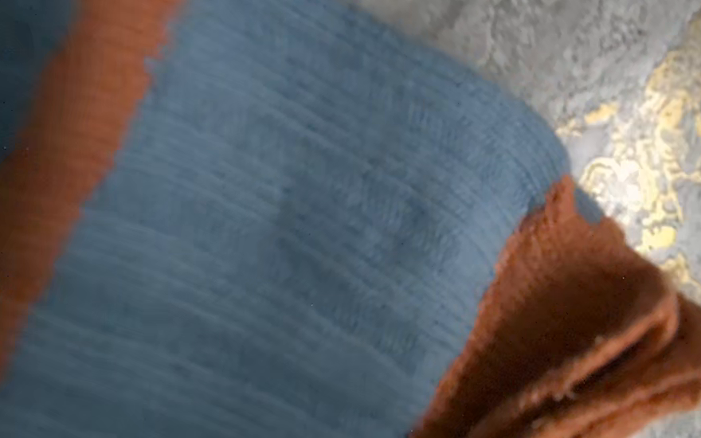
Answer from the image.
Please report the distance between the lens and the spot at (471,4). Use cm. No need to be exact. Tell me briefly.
The range from the camera to the spot at (471,4) is 9 centimeters.

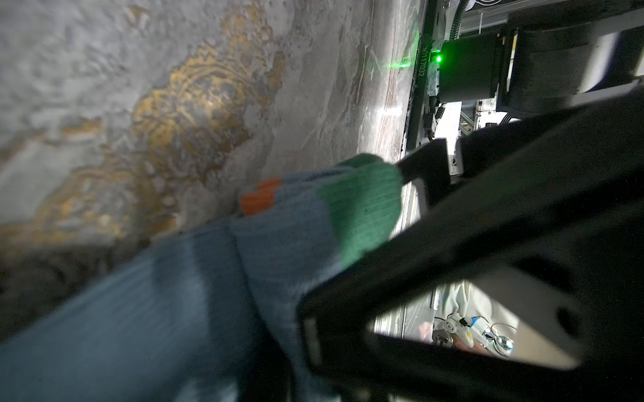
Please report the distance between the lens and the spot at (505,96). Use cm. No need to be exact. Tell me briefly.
The range from the camera to the spot at (505,96) is 23 centimeters.

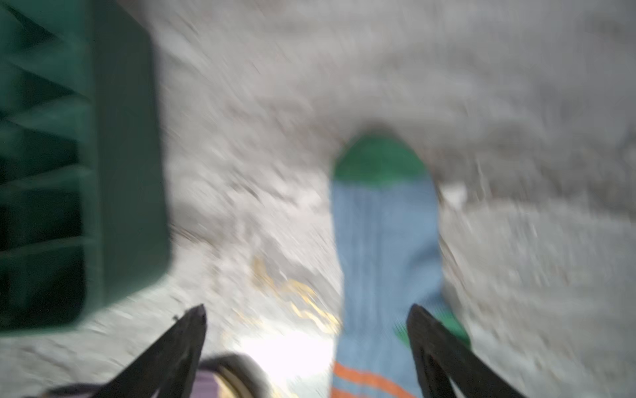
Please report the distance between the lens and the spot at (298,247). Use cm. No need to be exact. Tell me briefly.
The range from the camera to the spot at (298,247) is 22 centimeters.

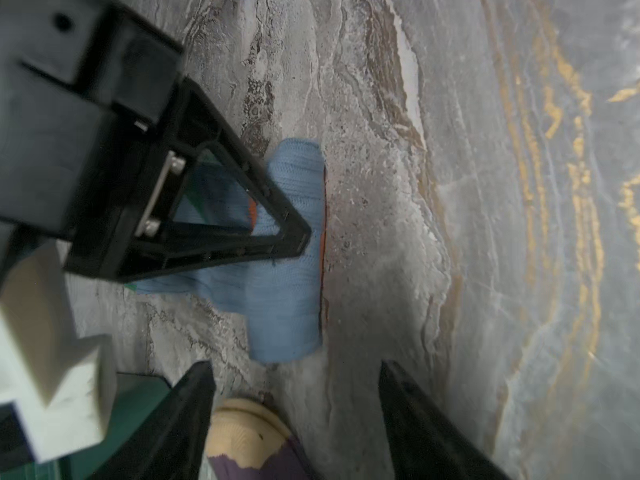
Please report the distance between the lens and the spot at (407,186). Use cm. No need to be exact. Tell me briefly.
The range from the camera to the spot at (407,186) is 12 centimeters.

